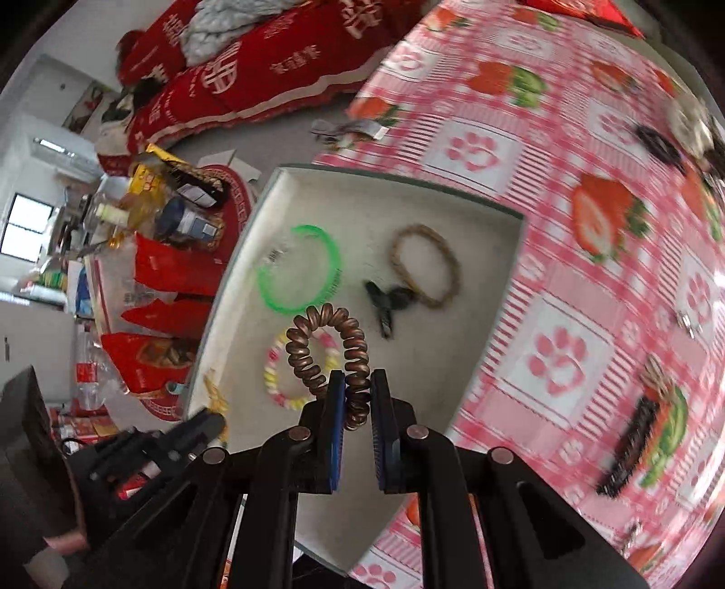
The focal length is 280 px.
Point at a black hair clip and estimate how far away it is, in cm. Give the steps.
Pixel: (398, 297)
Opposite edges: (376, 310), (416, 296)
Size in the image = sqrt((416 - 376)**2 + (310 - 296)**2) = 42 px
Physical size ~ 3.0 cm
Distance = focal length * physical size / size in the image = 280 * 3.0 / 42 = 20.0 cm
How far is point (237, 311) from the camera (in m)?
0.248
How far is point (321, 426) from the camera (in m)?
0.081
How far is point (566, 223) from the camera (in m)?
0.156
